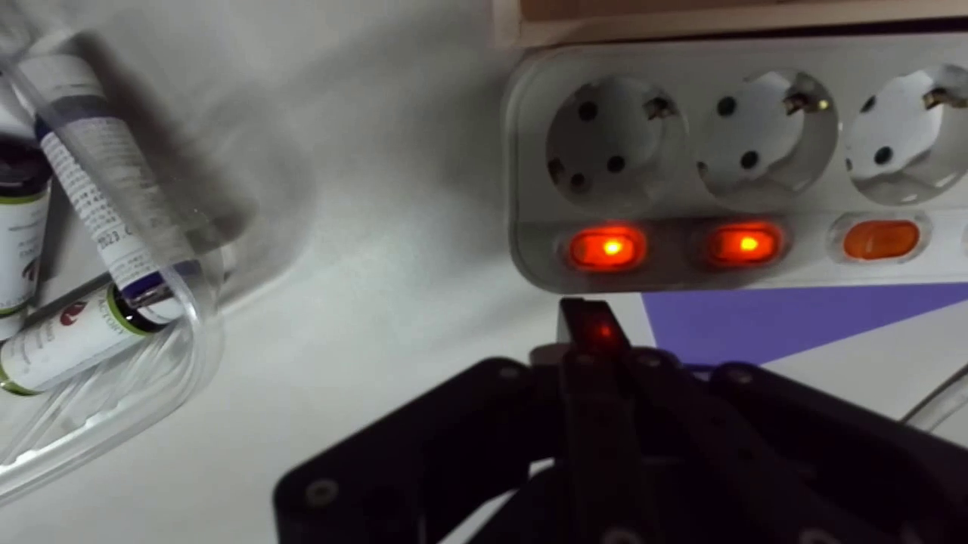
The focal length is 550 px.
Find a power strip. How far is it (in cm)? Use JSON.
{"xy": [690, 208], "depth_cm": 16.2}
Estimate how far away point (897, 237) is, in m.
0.165
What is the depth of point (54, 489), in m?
0.249
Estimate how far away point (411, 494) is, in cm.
8.7
